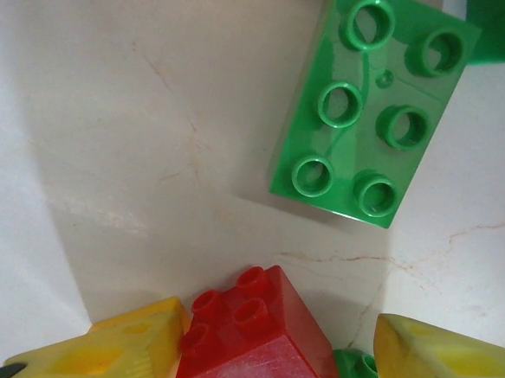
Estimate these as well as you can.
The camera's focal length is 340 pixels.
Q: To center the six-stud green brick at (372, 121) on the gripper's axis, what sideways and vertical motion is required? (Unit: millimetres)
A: Go 20mm right and 56mm up.
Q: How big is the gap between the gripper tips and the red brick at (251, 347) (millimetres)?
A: roughly 15mm
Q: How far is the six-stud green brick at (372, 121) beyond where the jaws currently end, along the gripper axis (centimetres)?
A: 0.6cm more.
